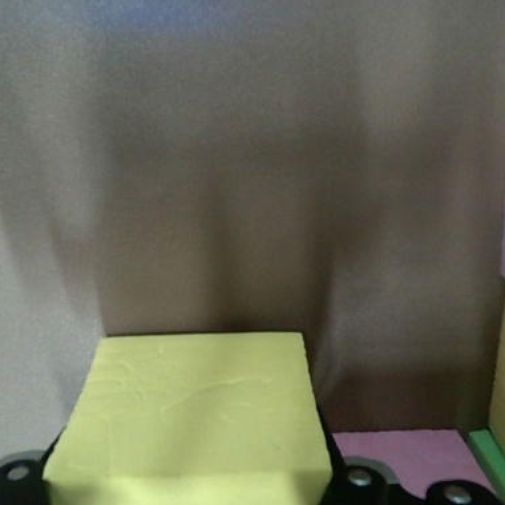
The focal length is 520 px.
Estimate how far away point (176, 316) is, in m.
0.164
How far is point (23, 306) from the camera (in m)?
0.160
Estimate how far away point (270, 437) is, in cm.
12.0
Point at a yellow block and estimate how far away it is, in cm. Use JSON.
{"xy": [190, 455], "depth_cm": 11.5}
